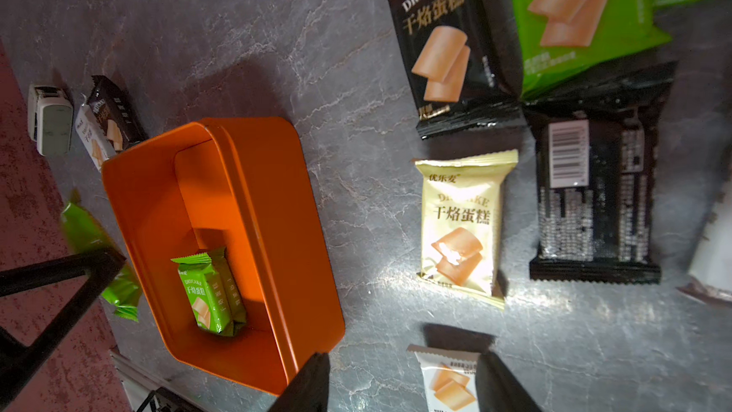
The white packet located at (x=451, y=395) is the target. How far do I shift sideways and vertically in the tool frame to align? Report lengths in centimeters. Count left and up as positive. (-3.4, -10.0)
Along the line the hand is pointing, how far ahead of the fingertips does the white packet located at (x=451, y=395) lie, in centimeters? 5.6
